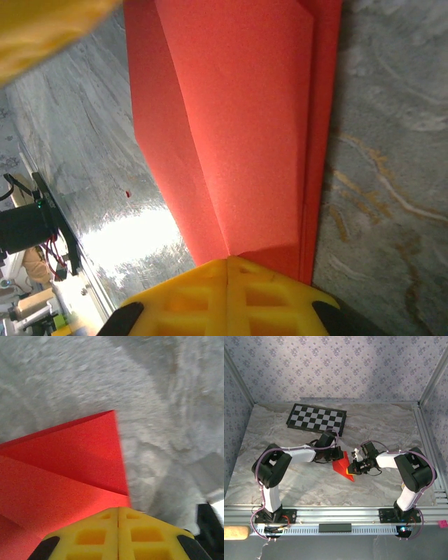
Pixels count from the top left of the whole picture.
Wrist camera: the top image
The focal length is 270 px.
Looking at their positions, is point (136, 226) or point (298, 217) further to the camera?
point (136, 226)

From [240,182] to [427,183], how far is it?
44 millimetres

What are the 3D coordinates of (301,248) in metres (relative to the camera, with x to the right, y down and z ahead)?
(0.020, 0.021, 0.070)

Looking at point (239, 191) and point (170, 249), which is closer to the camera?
point (239, 191)

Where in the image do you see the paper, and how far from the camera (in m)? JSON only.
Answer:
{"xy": [238, 105], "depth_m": 0.072}

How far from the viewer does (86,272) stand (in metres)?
0.33

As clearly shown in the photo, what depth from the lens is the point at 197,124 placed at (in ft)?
0.29

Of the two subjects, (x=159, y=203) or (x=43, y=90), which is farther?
(x=43, y=90)

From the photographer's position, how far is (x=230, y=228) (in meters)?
0.09

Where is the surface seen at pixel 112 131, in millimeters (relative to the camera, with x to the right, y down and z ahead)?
(-64, -21, 155)

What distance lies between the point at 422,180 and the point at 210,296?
0.171 ft

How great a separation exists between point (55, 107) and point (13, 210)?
228 mm

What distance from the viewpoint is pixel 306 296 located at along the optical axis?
6.5 cm

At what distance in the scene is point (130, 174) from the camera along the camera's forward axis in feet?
0.48

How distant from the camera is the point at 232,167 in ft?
0.26

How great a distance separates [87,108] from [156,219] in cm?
9.6

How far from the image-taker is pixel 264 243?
0.258 feet

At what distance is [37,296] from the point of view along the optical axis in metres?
0.74
